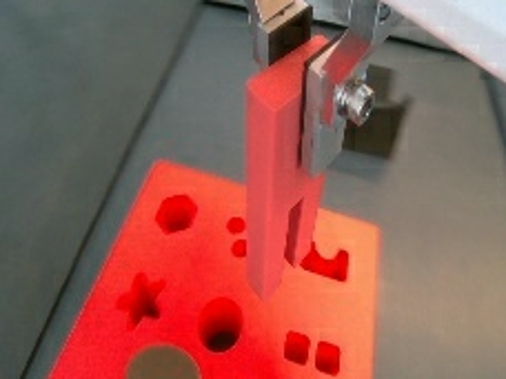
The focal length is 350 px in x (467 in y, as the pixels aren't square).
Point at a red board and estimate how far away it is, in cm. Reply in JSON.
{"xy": [176, 271], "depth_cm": 29.7}
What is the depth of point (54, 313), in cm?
32.1
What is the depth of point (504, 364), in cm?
33.0
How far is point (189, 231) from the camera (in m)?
0.317
